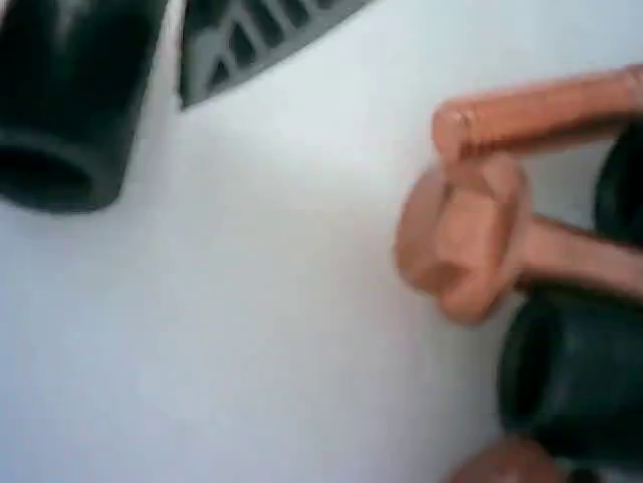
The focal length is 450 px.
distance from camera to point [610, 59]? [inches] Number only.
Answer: 5.0
